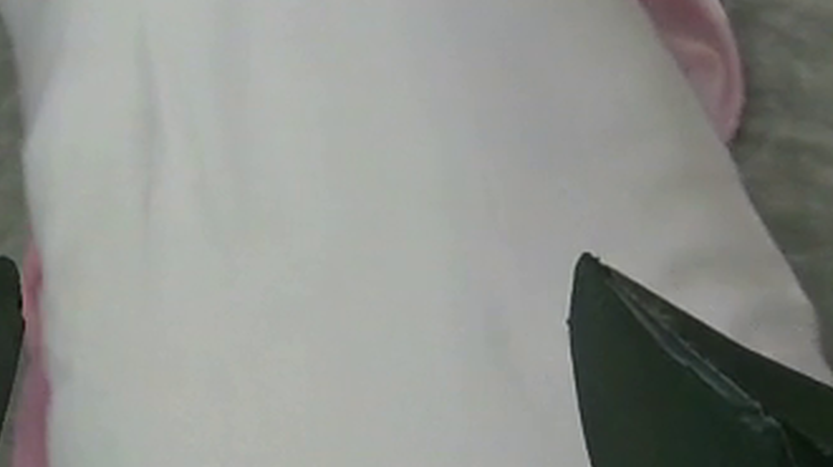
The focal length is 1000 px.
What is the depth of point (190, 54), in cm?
38.3
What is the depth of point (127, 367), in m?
0.33
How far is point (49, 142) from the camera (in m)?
0.39
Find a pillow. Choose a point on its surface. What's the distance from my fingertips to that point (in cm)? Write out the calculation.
Where the fingertips would meet: pixel (290, 287), depth ~ 14.9 cm
Pillow: pixel (331, 71), depth ~ 36.3 cm
Forward = object depth - fingertip depth = 36.3 - 14.9 = 21.4 cm
Right of the fingertips ~ 0.8 cm
Down from the fingertips ~ -5.2 cm
Straight-line distance = sqrt(forward**2 + right**2 + down**2) = sqrt(21.4**2 + 0.8**2 + (-5.2)**2) = 22.0 cm
